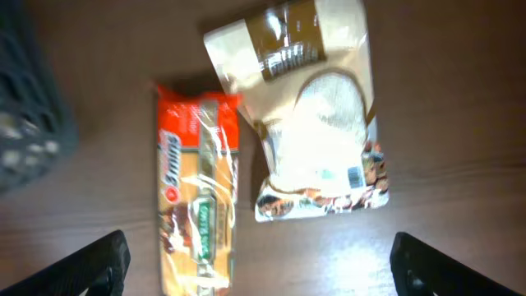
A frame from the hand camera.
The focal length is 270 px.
Question: gripper to the pouch at (320, 123): go left or go right?
Answer: Right.

Question: How far does the arm still need to advance before the fingertips are even with the pouch at (320, 123)?
Answer: 19.0 cm.

